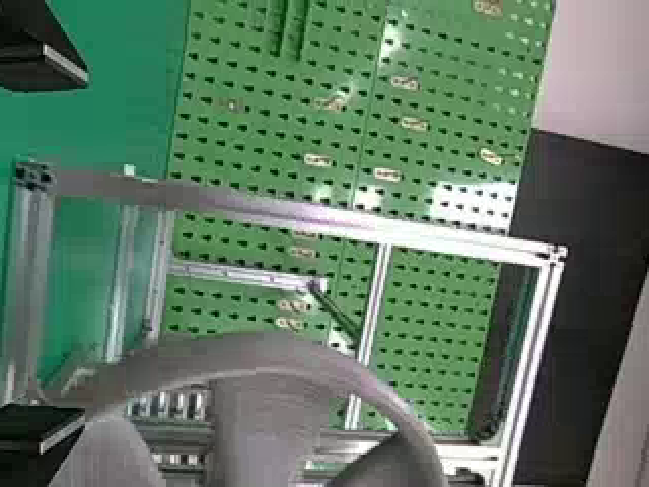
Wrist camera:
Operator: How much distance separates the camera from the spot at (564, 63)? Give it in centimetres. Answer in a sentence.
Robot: The depth of the spot at (564, 63) is 145.0 centimetres.
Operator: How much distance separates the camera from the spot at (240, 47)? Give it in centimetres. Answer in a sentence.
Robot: The depth of the spot at (240, 47) is 110.1 centimetres.
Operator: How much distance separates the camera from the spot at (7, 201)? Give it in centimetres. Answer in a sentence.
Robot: The depth of the spot at (7, 201) is 28.1 centimetres.
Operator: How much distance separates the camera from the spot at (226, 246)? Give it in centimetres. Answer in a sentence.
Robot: The depth of the spot at (226, 246) is 114.9 centimetres.
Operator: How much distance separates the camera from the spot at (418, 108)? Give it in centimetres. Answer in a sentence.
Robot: The depth of the spot at (418, 108) is 123.1 centimetres.
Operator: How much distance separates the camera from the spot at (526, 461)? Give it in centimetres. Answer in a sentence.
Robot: The depth of the spot at (526, 461) is 154.5 centimetres.
